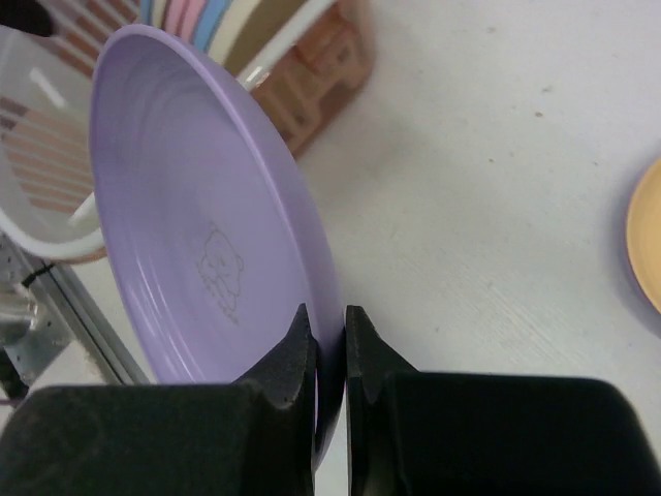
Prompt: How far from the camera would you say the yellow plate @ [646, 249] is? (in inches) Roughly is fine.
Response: ~13 in

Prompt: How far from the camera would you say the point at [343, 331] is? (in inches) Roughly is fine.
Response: ~5 in

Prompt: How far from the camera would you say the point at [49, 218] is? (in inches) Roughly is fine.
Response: ~14 in

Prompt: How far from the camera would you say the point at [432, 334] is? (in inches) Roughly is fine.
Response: ~15 in

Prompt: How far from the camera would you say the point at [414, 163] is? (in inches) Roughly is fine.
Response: ~16 in

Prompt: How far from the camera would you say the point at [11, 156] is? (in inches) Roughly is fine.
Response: ~16 in

